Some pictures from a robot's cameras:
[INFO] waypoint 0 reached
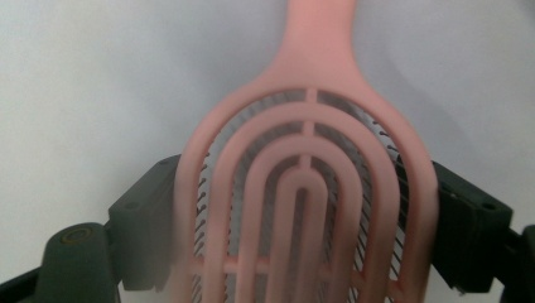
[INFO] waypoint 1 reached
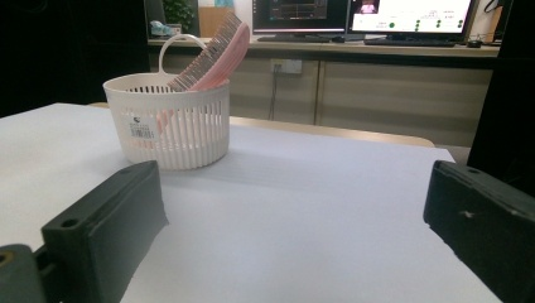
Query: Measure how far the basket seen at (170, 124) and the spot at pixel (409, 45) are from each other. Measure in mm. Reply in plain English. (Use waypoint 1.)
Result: From the basket seen at (170, 124) to the spot at pixel (409, 45) it is 1319 millimeters.
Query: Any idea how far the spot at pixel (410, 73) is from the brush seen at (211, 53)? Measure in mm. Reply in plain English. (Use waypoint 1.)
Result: The estimated distance from the brush seen at (211, 53) to the spot at pixel (410, 73) is 1277 millimeters.
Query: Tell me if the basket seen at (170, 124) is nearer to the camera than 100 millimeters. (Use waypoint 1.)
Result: No.
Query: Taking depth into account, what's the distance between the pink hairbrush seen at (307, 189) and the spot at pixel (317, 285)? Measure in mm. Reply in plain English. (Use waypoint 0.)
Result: In the real scene, the pink hairbrush seen at (307, 189) and the spot at pixel (317, 285) are separated by 25 millimeters, point to point.
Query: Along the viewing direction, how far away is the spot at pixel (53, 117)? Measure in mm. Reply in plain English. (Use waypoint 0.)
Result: The estimated depth of the spot at pixel (53, 117) from the camera is 124 millimeters.
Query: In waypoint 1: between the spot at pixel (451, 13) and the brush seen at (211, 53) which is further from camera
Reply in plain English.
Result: Ranking the spot at pixel (451, 13) and the brush seen at (211, 53) by depth, the farther comes out as the spot at pixel (451, 13).
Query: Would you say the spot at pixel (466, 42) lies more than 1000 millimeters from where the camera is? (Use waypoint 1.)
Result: Yes.
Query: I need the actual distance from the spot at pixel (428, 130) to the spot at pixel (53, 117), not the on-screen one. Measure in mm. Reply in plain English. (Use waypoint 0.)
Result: The spot at pixel (428, 130) and the spot at pixel (53, 117) sit about 159 millimeters from each other.
